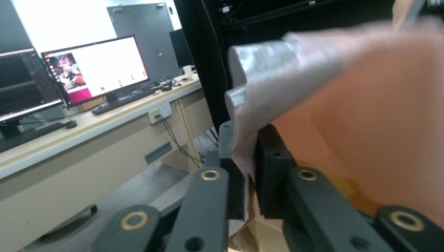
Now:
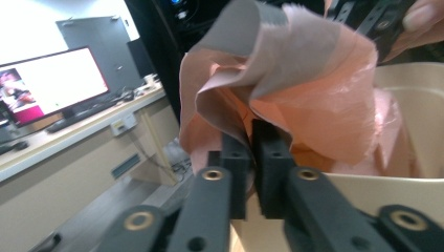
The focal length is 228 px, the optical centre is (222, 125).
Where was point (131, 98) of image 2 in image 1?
[169, 88]
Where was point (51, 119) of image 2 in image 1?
[97, 101]
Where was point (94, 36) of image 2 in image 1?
[140, 23]
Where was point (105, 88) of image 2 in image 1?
[145, 76]
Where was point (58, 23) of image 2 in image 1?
[108, 9]
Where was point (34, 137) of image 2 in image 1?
[82, 116]
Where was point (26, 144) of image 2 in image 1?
[76, 123]
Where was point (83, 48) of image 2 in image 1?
[129, 37]
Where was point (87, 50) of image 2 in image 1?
[132, 39]
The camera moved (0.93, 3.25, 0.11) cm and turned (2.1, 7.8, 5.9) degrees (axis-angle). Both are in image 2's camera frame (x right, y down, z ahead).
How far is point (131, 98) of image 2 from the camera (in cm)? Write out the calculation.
Same point in image 1: (169, 88)
Lens distortion: small
Without the rotation = (169, 88) rotated by (-2.1, -7.8, -5.9) degrees = (132, 103)
Shift in y = 103 - 98 = 5 px, too small to triangulate
Estimated depth ≈ 158.9 cm
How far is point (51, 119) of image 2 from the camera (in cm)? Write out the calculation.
Same point in image 1: (97, 101)
Lens distortion: small
Without the rotation = (97, 101) rotated by (-2.1, -7.8, -5.9) degrees = (52, 123)
Shift in y = 123 - 119 = 4 px, too small to triangulate
Estimated depth ≈ 157.0 cm
